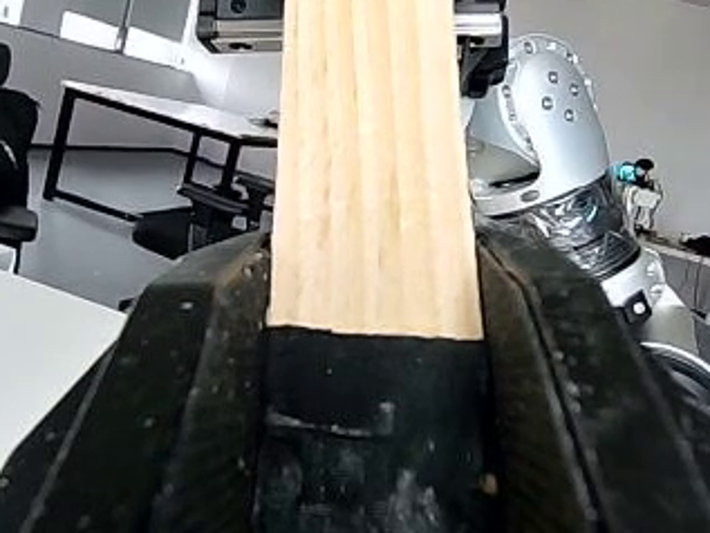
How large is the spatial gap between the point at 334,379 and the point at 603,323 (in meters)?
0.03

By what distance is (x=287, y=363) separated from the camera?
82 mm

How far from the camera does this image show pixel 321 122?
9.4 centimetres

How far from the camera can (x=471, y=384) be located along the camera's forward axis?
0.08 m

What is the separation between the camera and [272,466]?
79mm

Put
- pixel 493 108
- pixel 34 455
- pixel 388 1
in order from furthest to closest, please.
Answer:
pixel 493 108 > pixel 388 1 > pixel 34 455

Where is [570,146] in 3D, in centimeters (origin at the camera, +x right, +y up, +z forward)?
(9.4, 5.2, 29.2)

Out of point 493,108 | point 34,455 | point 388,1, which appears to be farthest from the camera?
point 493,108

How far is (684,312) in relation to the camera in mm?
322

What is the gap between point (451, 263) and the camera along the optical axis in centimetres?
8.5

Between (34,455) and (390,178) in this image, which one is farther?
(390,178)

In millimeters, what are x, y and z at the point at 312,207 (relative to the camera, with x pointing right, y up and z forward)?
(-6, 8, 90)

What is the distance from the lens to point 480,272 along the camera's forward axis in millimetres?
85

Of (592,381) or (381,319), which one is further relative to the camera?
(381,319)

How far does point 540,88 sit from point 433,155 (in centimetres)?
21.9

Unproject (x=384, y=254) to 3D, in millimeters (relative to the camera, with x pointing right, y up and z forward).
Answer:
(4, 2, 85)

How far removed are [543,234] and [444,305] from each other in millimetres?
227

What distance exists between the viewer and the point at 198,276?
75 millimetres

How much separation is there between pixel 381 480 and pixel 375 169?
3.9 centimetres

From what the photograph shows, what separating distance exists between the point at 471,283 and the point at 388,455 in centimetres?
2.3

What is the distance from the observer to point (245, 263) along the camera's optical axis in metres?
0.08

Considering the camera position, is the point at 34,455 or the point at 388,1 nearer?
the point at 34,455
